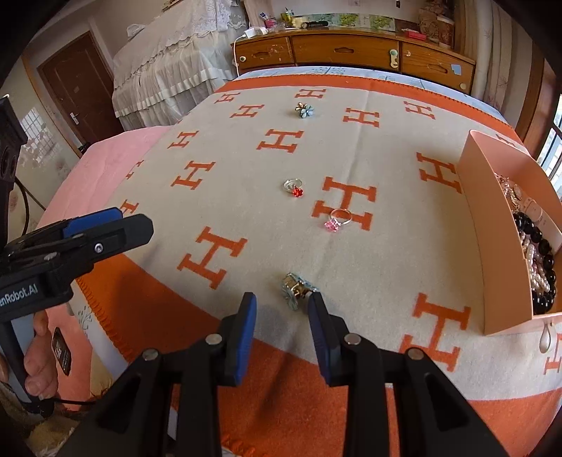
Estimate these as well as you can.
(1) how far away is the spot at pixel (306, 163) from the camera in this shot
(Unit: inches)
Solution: 7.7 in
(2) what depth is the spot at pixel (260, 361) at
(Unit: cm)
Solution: 11.6 cm
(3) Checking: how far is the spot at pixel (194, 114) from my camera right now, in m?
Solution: 0.342 m
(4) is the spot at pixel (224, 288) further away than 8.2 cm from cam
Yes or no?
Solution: yes
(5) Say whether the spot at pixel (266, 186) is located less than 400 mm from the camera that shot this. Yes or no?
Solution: yes
